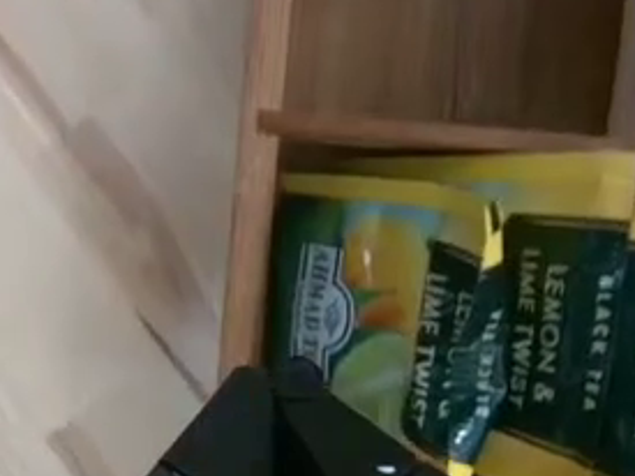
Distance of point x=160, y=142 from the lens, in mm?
200 mm

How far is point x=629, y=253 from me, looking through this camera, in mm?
130 mm

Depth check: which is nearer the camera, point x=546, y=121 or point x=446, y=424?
Point x=446, y=424

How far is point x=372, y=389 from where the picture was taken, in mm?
149 mm

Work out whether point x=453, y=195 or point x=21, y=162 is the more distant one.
Point x=21, y=162

